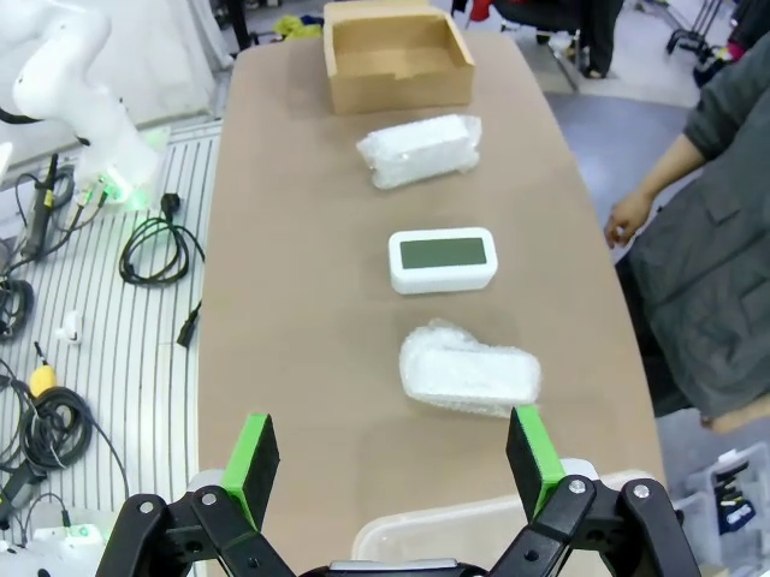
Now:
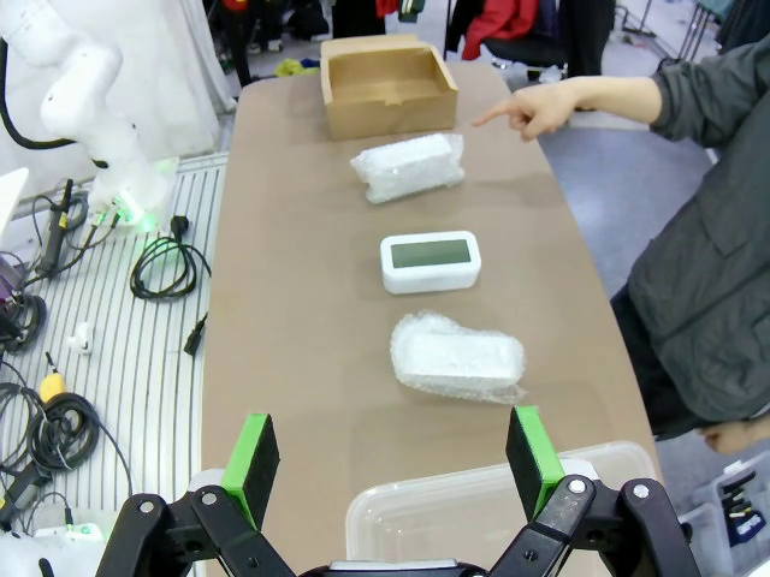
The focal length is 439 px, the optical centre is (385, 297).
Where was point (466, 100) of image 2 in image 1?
[481, 74]
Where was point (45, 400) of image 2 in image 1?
[35, 395]
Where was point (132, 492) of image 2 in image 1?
[129, 493]
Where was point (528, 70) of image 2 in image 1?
[537, 34]
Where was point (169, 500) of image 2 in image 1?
[168, 501]
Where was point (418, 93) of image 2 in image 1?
[430, 66]
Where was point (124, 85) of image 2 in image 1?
[115, 46]
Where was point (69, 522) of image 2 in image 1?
[66, 524]
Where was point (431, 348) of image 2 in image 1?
[444, 366]
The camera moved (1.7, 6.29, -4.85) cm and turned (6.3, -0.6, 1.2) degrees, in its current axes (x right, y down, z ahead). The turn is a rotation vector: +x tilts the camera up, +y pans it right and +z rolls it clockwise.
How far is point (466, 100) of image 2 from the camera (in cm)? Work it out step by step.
Same point in image 1: (481, 74)
Lens distortion: too large to triangulate
Depth by eye ≈ 85.5 cm
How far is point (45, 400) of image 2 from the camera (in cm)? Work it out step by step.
Same point in image 1: (35, 395)
Lens distortion: too large to triangulate
Depth by eye ≈ 64.4 cm
